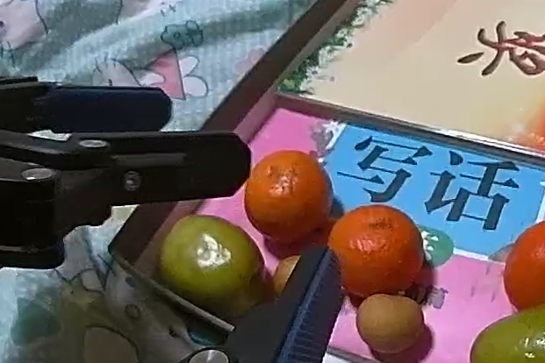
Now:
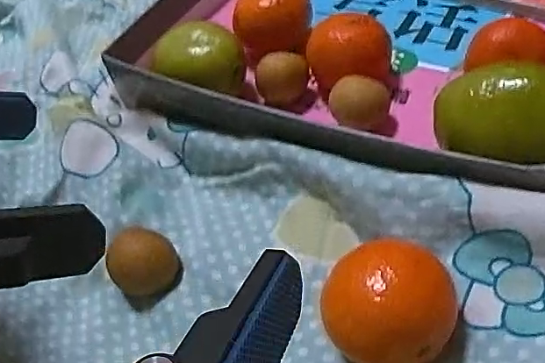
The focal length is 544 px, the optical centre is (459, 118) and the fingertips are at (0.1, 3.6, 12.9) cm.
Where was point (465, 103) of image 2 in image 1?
out of view
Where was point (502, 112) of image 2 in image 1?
out of view
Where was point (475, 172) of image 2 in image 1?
out of view
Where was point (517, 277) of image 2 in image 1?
out of view
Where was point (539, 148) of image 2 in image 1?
out of view
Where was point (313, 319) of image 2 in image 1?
out of view
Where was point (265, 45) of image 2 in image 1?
[282, 233]
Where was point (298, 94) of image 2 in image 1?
[323, 292]
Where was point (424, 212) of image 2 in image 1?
out of view
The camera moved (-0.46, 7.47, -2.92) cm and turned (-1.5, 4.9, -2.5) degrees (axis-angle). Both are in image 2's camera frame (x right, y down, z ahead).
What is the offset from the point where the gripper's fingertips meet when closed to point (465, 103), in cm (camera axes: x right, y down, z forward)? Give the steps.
In image 1: out of view, so can't triangulate
Depth by eye ≈ 17.8 cm
Right of the camera = (x − centre x) × depth / focal length = (465 − 459) × 17.8 / 544 = 0.2 cm
Down from the camera = (y − centre y) × depth / focal length = (103 − 118) × 17.8 / 544 = -0.5 cm
Offset = (right, down, depth) − fingertips = (0.2, -0.5, 17.8) − (0.1, 3.6, 12.9) = (0.1, -4.1, 4.9) cm
Is that point where the fingertips would close? no
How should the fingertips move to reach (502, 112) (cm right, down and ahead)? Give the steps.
In image 1: out of view, so can't triangulate
Depth by eye ≈ 17.2 cm
Right of the camera = (x − centre x) × depth / focal length = (502 − 459) × 17.2 / 544 = 1.4 cm
Down from the camera = (y − centre y) × depth / focal length = (112 − 118) × 17.2 / 544 = -0.2 cm
Offset = (right, down, depth) − fingertips = (1.4, -0.2, 17.2) − (0.1, 3.6, 12.9) = (1.3, -3.8, 4.3) cm
Is that point where the fingertips would close? no
